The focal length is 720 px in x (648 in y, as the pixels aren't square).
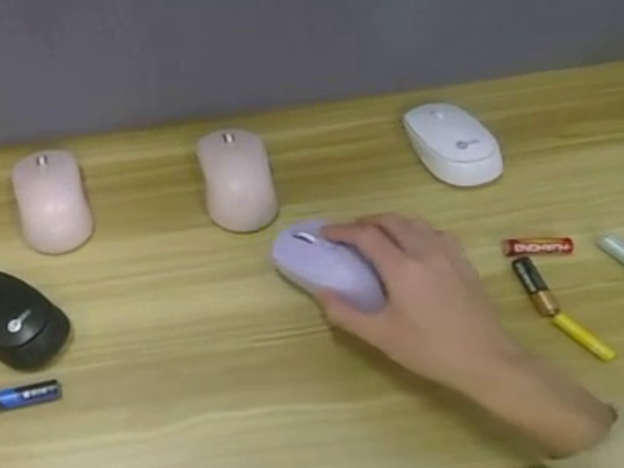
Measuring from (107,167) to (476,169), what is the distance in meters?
0.312

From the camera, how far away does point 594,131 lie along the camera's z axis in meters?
0.698

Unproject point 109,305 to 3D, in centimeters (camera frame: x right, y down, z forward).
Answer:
(-15.3, 6.2, 53.7)

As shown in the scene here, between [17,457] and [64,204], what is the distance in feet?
0.708

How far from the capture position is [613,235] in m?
0.618

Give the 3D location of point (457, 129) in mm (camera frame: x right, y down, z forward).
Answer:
(120, -98, 636)

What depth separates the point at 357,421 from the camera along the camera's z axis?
1.664 feet

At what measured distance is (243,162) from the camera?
0.598 meters

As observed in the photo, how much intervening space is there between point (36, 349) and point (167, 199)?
0.588ft

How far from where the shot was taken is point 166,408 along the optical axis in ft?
1.626

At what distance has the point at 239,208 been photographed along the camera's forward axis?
58.3cm

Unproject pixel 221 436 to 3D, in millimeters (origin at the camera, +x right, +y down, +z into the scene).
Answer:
(-61, 149, 489)

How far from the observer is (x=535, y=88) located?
2.389 feet

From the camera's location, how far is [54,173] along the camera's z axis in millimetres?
572

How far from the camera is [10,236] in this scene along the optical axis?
1.875ft

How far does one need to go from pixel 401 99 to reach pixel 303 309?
26.7 centimetres
